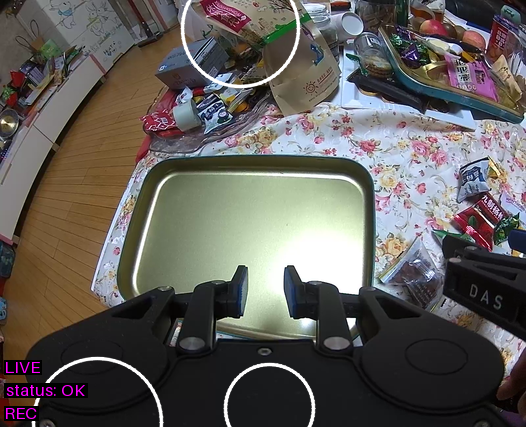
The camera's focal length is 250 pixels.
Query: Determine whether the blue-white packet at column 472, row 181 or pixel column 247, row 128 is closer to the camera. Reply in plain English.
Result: It looks like the blue-white packet at column 472, row 181 is nearer.
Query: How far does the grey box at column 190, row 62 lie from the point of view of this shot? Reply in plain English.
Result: I'd estimate 13.0 in.
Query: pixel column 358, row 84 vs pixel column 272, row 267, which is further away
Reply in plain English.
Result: Pixel column 358, row 84 sits farther back.
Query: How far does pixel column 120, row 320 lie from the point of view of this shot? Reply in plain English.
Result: The depth is 2.5 in.
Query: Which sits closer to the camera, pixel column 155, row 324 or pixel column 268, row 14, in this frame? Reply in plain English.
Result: Should be pixel column 155, row 324.
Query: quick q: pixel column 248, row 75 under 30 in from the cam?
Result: yes
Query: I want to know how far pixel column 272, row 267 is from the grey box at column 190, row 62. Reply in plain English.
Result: Roughly 13.3 in in a straight line.
